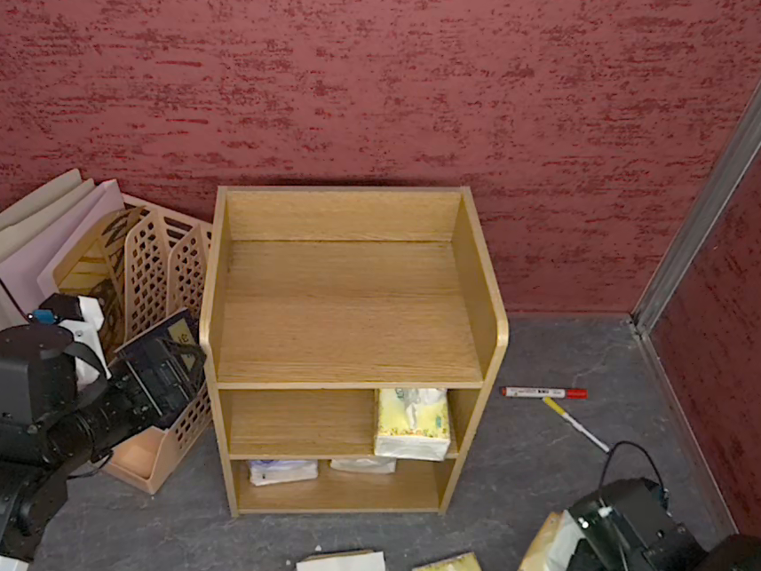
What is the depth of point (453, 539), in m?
0.954
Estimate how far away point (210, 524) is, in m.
0.961
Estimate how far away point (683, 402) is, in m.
1.165
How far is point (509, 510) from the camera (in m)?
0.984
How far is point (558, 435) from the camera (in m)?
1.070
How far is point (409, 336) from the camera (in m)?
0.768
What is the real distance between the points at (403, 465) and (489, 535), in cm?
16.2
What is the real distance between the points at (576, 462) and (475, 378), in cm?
40.1
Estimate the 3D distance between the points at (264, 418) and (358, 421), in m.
0.128
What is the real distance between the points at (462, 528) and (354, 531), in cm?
16.1
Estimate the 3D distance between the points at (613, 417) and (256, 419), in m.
0.639
